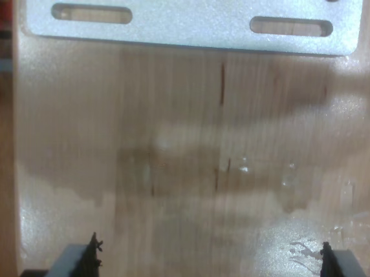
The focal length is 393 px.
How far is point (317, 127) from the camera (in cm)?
17.7
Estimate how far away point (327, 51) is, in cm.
16.5
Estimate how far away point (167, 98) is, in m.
0.177
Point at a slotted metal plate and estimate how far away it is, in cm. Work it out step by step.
Position in the image: (194, 26)
Edge pixels: (25, 27), (359, 27)
Apparent size = 359 - 25 = 334 px
Real size: about 13.9 cm
Depth = focal length * real size / apparent size = 393 * 13.9 / 334 = 16.4 cm
